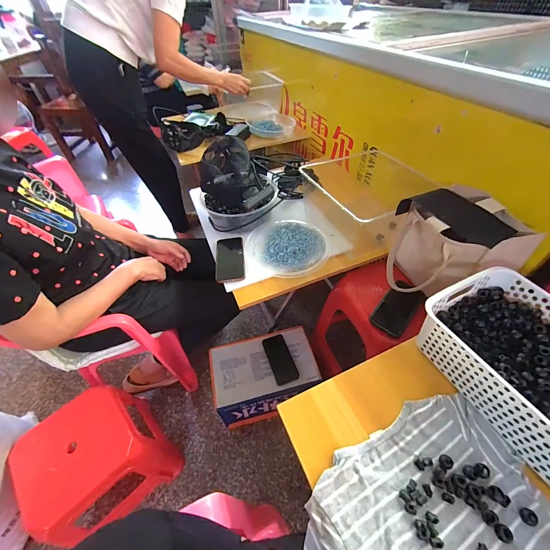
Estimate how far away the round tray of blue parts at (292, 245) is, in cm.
76.8
